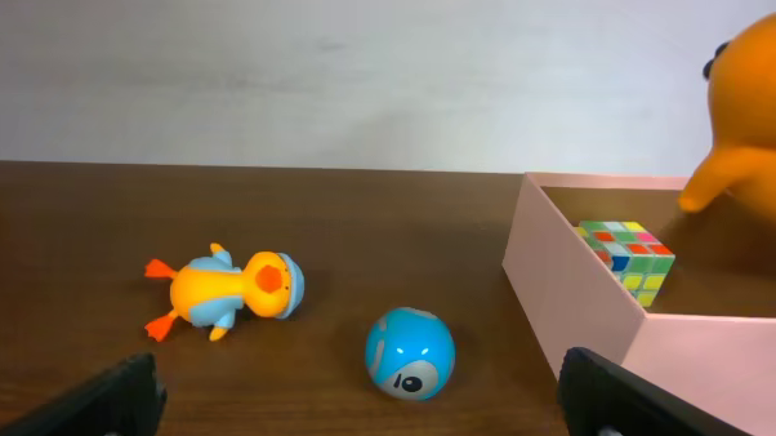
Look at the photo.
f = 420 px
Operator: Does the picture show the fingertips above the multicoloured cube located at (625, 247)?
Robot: No.
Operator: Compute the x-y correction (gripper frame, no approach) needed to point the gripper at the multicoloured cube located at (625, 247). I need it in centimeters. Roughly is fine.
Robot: 22 cm to the right, then 10 cm down.
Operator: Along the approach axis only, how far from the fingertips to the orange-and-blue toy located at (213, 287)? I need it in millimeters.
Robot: 189 mm.
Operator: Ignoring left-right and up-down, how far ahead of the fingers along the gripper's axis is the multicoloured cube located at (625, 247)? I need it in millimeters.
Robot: 236 mm.
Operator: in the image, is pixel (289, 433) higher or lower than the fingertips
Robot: Lower.
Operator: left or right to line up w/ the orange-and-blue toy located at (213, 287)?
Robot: Left.
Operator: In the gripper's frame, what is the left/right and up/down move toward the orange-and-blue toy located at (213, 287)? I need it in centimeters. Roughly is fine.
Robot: 11 cm to the left, then 11 cm down.
